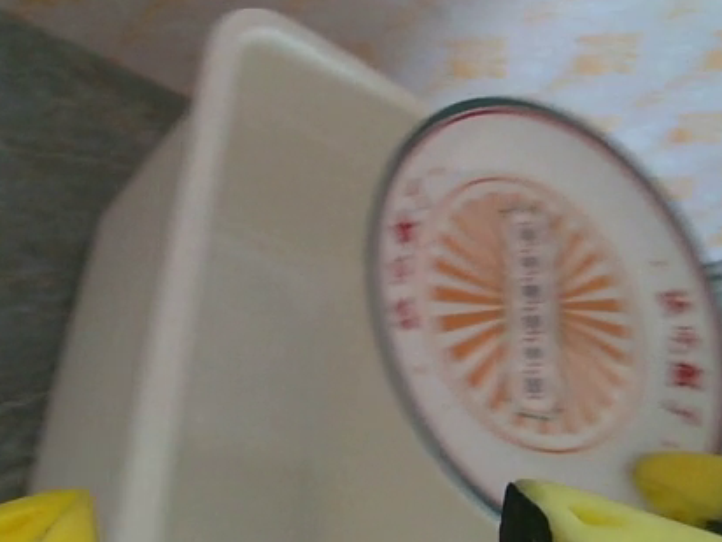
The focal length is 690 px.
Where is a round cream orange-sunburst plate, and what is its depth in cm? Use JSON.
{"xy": [547, 318], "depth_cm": 27.5}
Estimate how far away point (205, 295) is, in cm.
46.3
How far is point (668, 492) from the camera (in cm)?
24.8
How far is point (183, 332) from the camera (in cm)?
25.0
